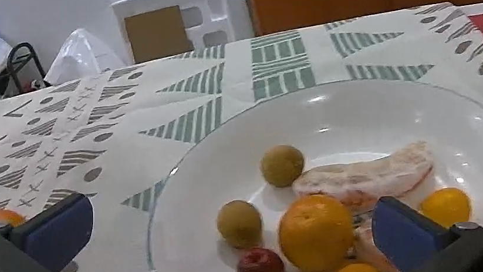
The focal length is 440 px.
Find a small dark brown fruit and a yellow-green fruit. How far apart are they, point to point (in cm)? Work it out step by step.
Small dark brown fruit: pixel (261, 271), depth: about 20.5 cm
Yellow-green fruit: pixel (238, 218), depth: about 23.5 cm
Difference across the image: about 2.2 cm
Depth difference = 23.5 - 20.5 = 3.0 cm
Straight-line distance = sqrt(difference across the image^2 + depth difference^2) = sqrt(2.2^2 + 3.0^2) = 3.7 cm
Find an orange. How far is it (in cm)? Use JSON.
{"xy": [316, 231], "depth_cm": 20.0}
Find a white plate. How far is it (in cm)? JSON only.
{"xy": [339, 122], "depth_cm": 29.1}
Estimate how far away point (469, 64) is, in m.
0.323
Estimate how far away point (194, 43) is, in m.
1.802
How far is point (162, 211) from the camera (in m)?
0.239
